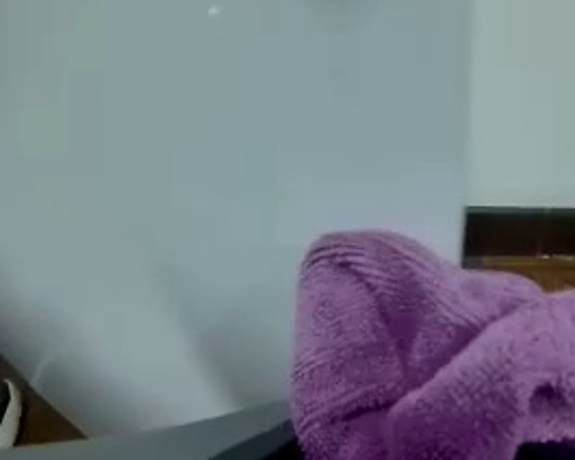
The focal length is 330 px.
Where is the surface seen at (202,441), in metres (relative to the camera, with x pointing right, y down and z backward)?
(-0.023, 0.050, -0.075)

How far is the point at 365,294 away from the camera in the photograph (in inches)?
3.01

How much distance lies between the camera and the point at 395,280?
0.073 meters

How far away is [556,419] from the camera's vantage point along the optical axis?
0.047 m

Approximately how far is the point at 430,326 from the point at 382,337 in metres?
0.012

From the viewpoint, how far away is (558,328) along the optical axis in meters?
0.049

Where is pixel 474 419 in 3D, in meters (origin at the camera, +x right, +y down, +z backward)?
(0.033, 0.038, -0.051)

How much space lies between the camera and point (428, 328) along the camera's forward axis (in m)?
0.066

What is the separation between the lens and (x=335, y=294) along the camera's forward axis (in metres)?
0.079

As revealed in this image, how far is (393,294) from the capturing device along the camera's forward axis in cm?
7.3

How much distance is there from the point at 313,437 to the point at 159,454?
0.036 metres

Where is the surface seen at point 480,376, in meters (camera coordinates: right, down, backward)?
(0.035, 0.029, -0.052)

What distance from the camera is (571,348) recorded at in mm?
46

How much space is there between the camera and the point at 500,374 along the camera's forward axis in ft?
0.165

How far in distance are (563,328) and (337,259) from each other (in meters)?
0.054
